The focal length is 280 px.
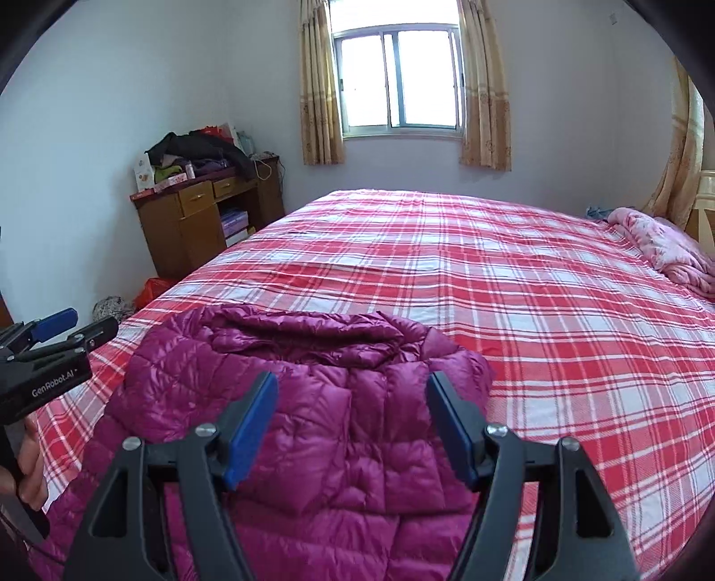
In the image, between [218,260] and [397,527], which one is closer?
[397,527]

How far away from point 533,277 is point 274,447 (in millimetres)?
538

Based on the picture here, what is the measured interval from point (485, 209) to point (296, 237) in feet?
2.367

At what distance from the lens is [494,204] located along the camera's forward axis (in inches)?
39.32

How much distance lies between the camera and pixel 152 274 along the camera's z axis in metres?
1.668

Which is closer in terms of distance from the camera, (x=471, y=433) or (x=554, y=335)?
(x=471, y=433)

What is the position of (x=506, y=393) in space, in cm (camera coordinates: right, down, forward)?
(17.9, 10.1, 26.0)

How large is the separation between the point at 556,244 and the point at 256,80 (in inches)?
100.49

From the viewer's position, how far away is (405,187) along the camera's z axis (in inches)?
76.89

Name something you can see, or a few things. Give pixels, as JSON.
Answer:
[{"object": "pink blanket", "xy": [666, 250]}]

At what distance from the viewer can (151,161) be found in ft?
4.199

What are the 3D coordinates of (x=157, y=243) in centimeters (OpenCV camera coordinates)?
(-135.0, -42.6, 152.8)

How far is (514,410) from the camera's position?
241 mm

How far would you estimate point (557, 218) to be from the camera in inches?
33.14

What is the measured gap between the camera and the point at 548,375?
0.265 meters

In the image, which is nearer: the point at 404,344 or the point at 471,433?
the point at 471,433

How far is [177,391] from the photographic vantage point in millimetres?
246

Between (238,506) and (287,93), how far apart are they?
2.534 metres
